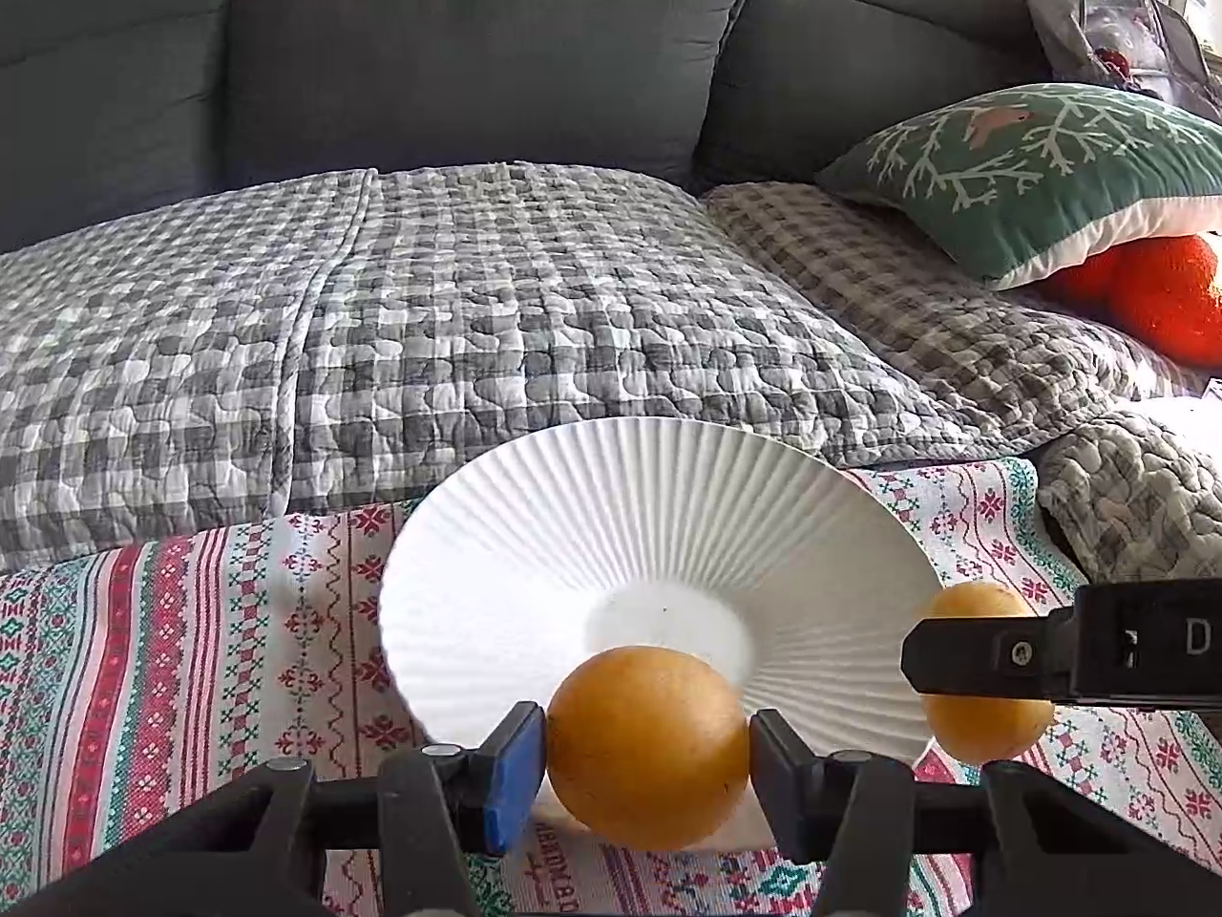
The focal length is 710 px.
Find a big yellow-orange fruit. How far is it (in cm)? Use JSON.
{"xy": [648, 750], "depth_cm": 13.5}
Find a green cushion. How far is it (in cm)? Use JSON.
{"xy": [1025, 181], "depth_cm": 41.3}
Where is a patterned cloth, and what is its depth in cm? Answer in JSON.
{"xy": [81, 698], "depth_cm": 21.8}
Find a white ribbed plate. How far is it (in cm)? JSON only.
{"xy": [717, 543], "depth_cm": 30.6}
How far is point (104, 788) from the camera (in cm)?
19.3
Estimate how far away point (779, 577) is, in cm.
29.5
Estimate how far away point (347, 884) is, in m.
0.192
